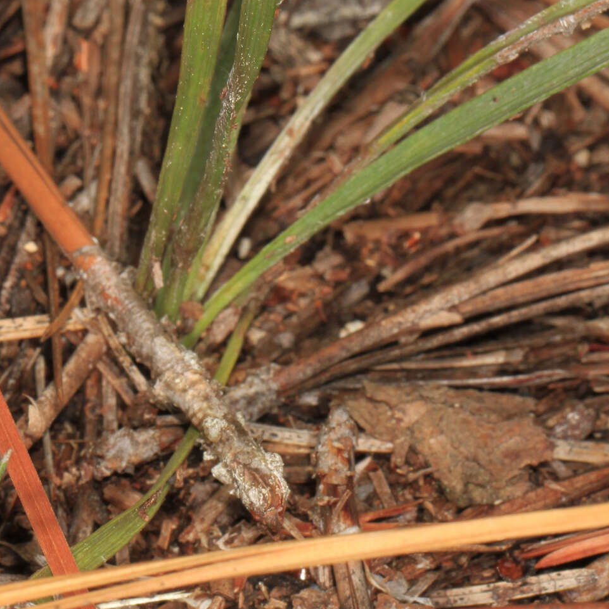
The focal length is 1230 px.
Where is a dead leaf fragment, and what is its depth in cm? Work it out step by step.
Pixel: (457, 435)
Edges: (348, 398), (551, 458)
Size in pixels = sqrt((551 - 348)^2 + (458 - 398)^2) = 212 px
Actual size: about 1.4 cm
Depth = focal length * actual size / size in pixels = 1230 * 1.4 / 212 = 8.1 cm
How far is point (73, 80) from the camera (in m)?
0.098
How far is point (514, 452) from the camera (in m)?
0.081
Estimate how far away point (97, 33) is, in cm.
10.0
